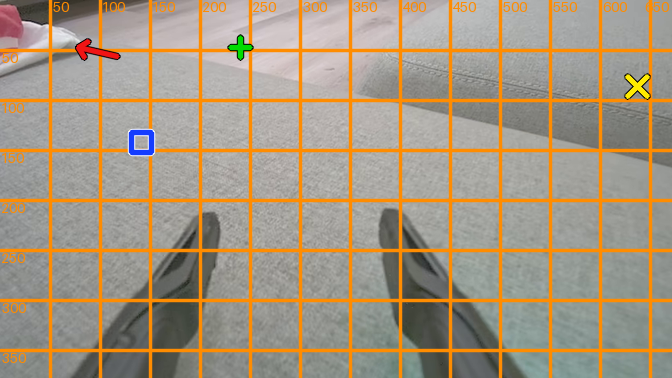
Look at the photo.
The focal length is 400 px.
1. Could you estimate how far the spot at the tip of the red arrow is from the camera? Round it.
0.31 metres
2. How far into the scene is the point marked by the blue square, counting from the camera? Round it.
0.18 metres
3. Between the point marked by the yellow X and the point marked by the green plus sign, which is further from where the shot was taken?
the point marked by the green plus sign
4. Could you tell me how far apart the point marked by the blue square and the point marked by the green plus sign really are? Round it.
1.44 metres
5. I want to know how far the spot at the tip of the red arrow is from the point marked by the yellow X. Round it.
0.49 metres
